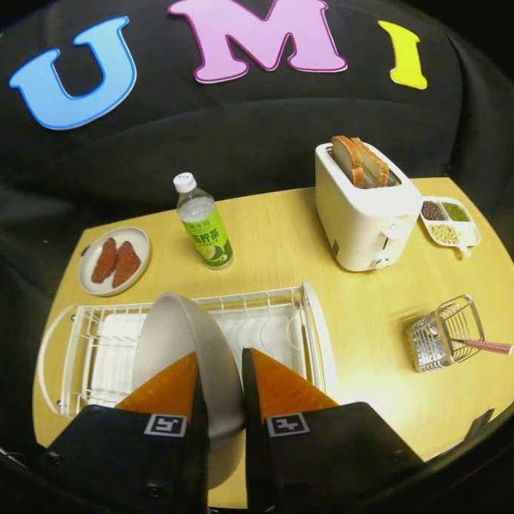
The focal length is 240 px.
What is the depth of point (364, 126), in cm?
48.8
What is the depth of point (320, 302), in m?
0.385
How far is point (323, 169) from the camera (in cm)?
37.3
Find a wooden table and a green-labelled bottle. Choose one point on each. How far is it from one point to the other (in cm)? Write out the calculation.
Wooden table: pixel (373, 364), depth ≈ 29.2 cm
Green-labelled bottle: pixel (204, 223), depth ≈ 36.4 cm
Offset in the image plane ≈ 35.8 cm
Depth offset = 36.4 − 29.2 = 7.2 cm
Distance = √(offset in the image plane² + depth offset²) = √(35.8² + 7.2²) = 36.5 cm
